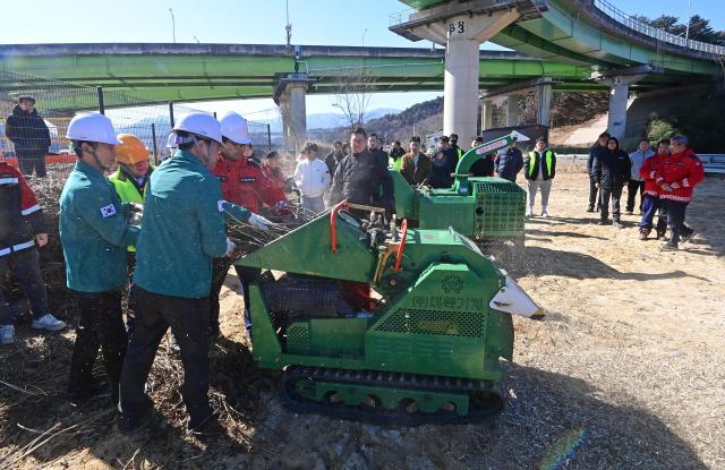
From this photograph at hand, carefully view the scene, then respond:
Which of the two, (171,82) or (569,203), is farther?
(171,82)

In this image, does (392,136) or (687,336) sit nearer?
(687,336)

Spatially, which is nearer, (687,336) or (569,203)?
(687,336)

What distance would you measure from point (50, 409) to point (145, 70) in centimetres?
2410

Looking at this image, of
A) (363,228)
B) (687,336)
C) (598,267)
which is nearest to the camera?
(363,228)

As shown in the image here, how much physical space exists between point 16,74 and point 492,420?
7.29 m

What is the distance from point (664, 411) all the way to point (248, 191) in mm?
3864

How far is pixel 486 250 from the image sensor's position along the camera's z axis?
23.3 ft

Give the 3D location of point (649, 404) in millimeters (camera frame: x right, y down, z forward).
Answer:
(2089, 1236, 3352)

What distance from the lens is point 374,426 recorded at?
9.95 feet

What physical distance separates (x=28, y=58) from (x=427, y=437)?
83.6ft

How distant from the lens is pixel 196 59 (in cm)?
2411

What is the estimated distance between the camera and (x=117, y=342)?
324cm

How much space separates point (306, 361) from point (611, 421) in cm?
212

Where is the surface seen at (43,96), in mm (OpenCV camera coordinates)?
(-4932, -2137, 7125)

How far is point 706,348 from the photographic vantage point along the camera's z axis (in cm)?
425

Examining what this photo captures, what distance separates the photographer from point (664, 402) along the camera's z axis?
3.39m

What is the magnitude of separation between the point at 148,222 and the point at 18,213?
2.37 metres

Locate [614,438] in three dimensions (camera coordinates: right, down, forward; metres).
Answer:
(1.63, 1.32, 2.98)

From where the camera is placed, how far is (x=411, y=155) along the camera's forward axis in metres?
8.77

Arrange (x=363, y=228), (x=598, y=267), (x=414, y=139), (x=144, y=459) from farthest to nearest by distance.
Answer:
(x=414, y=139), (x=598, y=267), (x=363, y=228), (x=144, y=459)

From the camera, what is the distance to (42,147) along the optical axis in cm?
666

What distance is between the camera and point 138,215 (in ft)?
11.4
